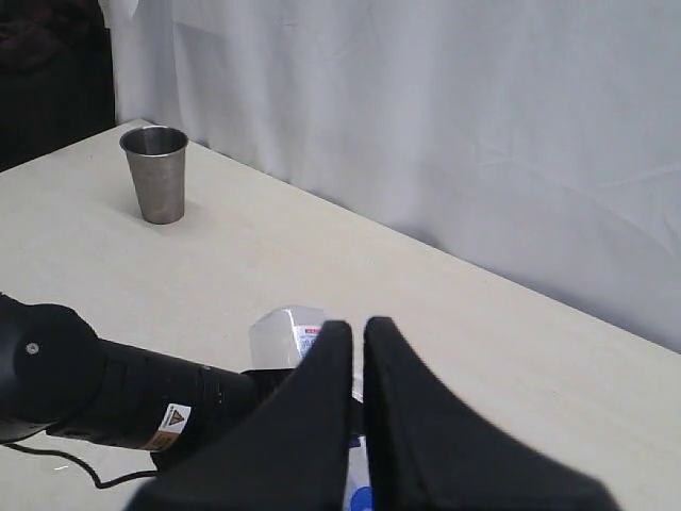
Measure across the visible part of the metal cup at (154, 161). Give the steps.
Physical size ≈ 14.3 cm
Edge pixels: (154, 126), (154, 223)
Apparent size = 223 - 126 = 97 px
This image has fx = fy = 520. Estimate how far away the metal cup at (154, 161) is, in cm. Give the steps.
Depth = focal length × physical size / apparent size = 520 × 14.3 / 97 = 76.7 cm
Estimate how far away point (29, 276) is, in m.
0.67
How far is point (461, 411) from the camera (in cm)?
7.7
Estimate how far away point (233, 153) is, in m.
0.97
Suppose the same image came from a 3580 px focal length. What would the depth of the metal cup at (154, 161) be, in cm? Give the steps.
Depth = focal length × physical size / apparent size = 3580 × 14.3 / 97 = 527.8 cm
